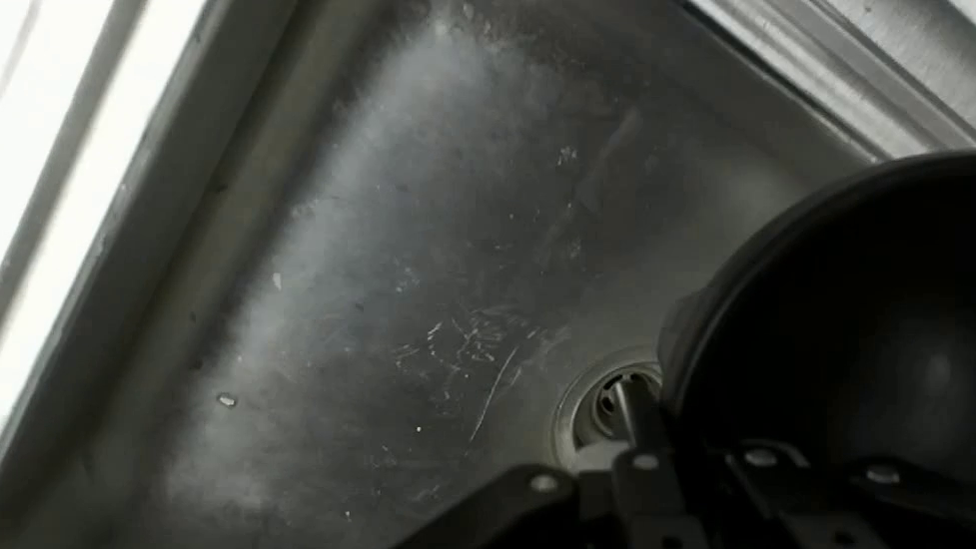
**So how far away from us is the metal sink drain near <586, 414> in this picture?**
~44.5 cm

